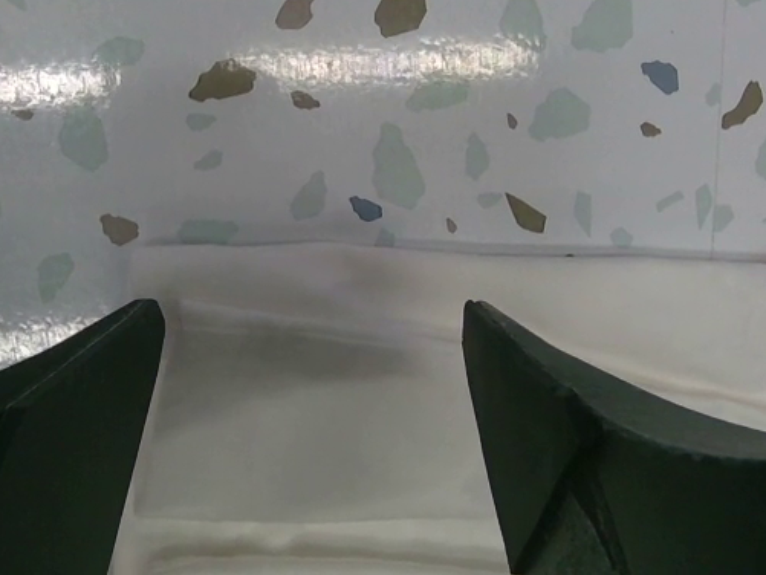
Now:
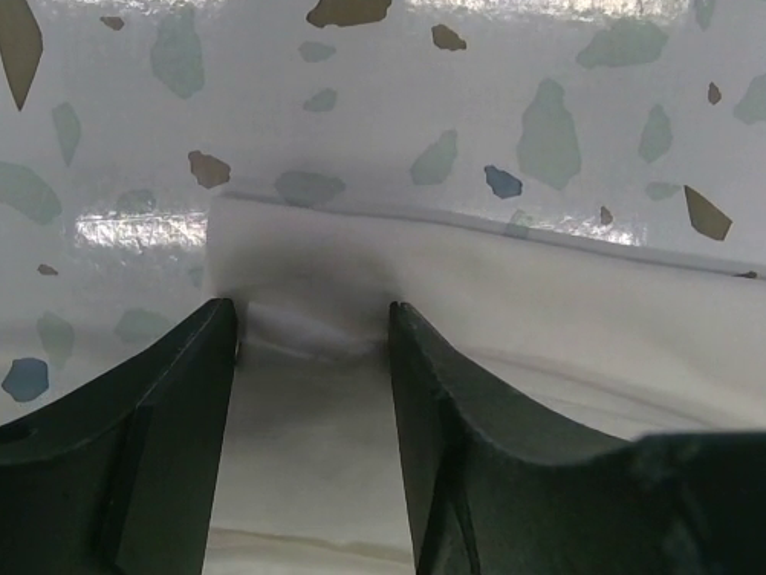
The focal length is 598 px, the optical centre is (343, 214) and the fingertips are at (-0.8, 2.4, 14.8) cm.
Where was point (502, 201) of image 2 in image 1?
[368, 223]
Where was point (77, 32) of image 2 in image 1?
out of view
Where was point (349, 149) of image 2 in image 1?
[237, 196]
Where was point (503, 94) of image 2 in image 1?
[355, 138]
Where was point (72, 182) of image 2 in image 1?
out of view
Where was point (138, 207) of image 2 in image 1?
[58, 269]
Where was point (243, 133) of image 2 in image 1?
[147, 194]
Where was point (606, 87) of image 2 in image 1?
[432, 125]
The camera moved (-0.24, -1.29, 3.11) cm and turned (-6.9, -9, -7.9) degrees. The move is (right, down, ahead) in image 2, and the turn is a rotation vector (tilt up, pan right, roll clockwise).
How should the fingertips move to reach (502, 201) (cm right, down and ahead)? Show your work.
In image 1: (368, 223)
Lens distortion: small
With the camera's turn undone = (368, 223) rotated by (6.9, 9, 7.9) degrees = (467, 160)
Disparity in y = 160 - 201 = -41 px
Pixels from centre = 160 - 214 = -54 px
Depth = (focal length * move down - pixels from centre * move ahead) / disparity = (598 * (-1.29) - (-54) * 3.11) / (-41) = (-771.42 - (-167.94)) / (-41) = -603.48 / (-41) = 14.7 cm
Right of the camera = (x - centre x) * depth / focal length = (502 - 343) * 14.7 / 598 = 3.9 cm
Down from the camera = (y - centre y) * depth / focal length = (201 - 214) * 14.7 / 598 = -0.3 cm
Offset = (right, down, depth) - fingertips = (3.9, -0.3, 14.7) - (-0.8, 2.4, 14.8) = (4.7, -2.7, -0.1) cm
If I closed now, would that point be between the fingertips? no
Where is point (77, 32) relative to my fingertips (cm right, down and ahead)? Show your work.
In image 1: out of view, so can't triangulate
Estimated depth ~ 13.8 cm
Right of the camera = (x - centre x) * depth / focal length = (77 - 343) * 13.8 / 598 = -6.1 cm
Down from the camera = (y - centre y) * depth / focal length = (32 - 214) * 13.8 / 598 = -4.2 cm
Offset = (right, down, depth) - fingertips = (-6.1, -4.2, 13.8) - (-0.8, 2.4, 14.8) = (-5.3, -6.6, -1.0) cm
If I closed now, would that point be between the fingertips? no
